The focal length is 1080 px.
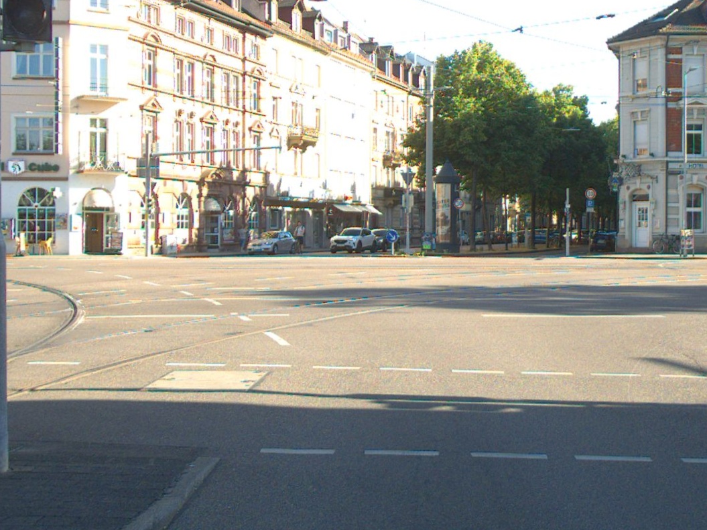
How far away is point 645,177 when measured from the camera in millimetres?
57248

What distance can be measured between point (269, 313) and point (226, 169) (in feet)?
182

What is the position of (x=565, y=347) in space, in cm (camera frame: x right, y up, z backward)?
(253, -94, -1280)

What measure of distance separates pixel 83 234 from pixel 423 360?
4971 cm

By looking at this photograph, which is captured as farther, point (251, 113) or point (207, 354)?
point (251, 113)

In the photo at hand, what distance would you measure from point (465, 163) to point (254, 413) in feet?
207

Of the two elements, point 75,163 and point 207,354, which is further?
point 75,163

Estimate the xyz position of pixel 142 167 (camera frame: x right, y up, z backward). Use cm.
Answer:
(-1135, 501, -5935)

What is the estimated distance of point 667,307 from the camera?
18.1m

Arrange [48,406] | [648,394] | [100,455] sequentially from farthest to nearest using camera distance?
1. [648,394]
2. [48,406]
3. [100,455]

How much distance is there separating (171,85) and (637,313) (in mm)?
50776

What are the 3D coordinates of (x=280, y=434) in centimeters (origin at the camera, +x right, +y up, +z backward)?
(-50, -112, -762)

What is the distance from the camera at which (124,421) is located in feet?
25.7

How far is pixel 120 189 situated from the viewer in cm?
5968

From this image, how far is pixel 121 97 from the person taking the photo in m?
59.4

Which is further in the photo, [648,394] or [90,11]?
[90,11]

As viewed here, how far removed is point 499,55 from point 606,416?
62516mm

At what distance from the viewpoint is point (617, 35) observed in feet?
193

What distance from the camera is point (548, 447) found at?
7.23 m

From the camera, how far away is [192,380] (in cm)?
988

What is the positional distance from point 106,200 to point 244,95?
713 inches

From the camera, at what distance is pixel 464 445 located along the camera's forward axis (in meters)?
7.32

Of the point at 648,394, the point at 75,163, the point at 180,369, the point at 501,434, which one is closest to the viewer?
the point at 501,434
